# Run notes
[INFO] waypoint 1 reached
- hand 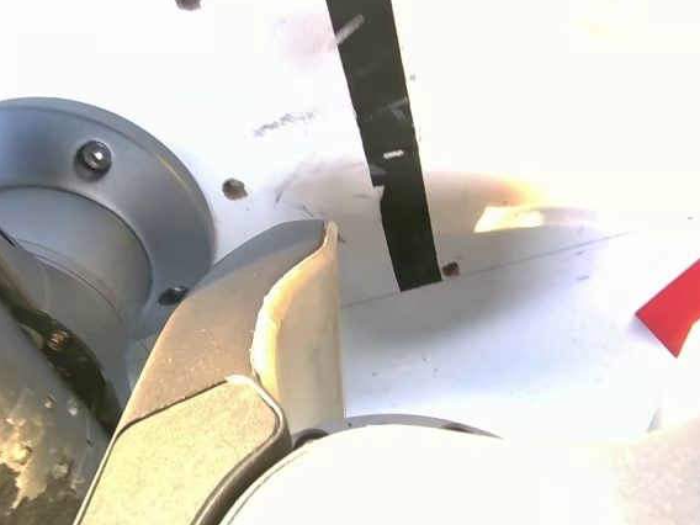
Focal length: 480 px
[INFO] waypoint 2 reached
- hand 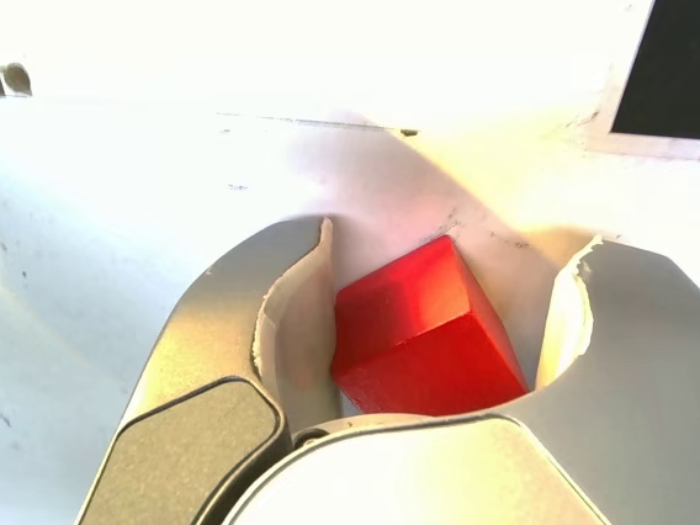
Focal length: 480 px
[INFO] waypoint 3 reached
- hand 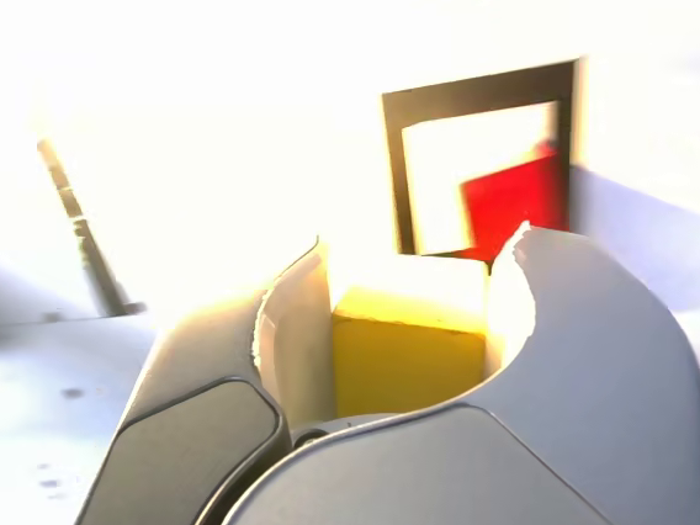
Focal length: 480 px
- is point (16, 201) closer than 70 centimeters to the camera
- Yes
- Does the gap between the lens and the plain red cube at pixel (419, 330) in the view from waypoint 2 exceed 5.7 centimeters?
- Yes
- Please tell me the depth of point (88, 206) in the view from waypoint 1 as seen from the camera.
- 15.7 centimeters
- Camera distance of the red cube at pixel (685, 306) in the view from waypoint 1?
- 23.8 centimeters
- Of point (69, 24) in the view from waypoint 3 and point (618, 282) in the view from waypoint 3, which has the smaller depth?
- Point (618, 282) in the view from waypoint 3
